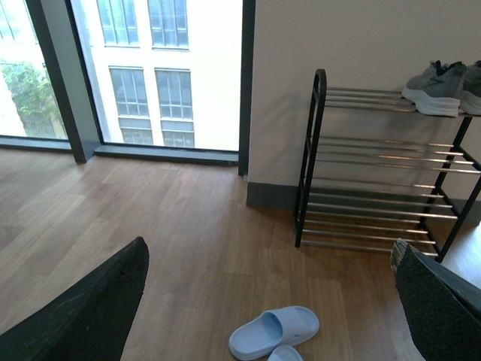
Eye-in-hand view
Relative to the shoe rack seen at (416, 212), is steering to the right a move away from or toward it?
Toward.

With the camera held level facing north, which way from centre lies the grey sneaker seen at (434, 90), east or west?
East.

If someone named the wrong side of the grey sneaker for the pale blue slide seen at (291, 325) from the camera's view, which side would the error say: right or left?
Right.

